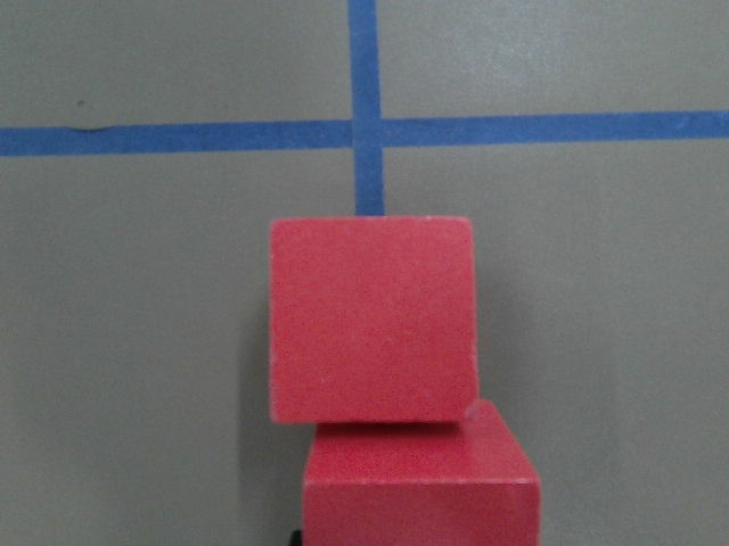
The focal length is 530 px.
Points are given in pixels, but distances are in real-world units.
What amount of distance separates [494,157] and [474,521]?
119 millimetres

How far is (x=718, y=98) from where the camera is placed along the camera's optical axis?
7.30 inches

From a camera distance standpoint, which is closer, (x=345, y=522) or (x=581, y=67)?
(x=345, y=522)

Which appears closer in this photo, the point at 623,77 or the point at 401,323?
the point at 401,323

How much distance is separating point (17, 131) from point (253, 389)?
0.399 feet

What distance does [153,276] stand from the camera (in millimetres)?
179

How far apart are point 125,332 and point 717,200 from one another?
8.22 inches

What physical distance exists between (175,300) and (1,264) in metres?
0.061

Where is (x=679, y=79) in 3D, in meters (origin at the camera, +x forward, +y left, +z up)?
(0.186, -0.112, 0.068)

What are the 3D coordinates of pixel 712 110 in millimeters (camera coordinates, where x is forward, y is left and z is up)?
(185, -123, 57)

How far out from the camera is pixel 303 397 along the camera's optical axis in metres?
0.127

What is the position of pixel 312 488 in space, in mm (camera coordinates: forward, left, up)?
(115, 11, -48)

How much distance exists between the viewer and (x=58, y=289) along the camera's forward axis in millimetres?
178

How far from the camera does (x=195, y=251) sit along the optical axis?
180 millimetres

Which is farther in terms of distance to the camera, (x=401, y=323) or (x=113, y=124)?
(x=113, y=124)

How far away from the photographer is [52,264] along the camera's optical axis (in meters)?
0.179

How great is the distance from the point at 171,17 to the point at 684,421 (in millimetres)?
226

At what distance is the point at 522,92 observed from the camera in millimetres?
185

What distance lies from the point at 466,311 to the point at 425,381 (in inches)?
0.78

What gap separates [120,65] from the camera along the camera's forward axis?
0.603 feet

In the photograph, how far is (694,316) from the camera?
180 millimetres
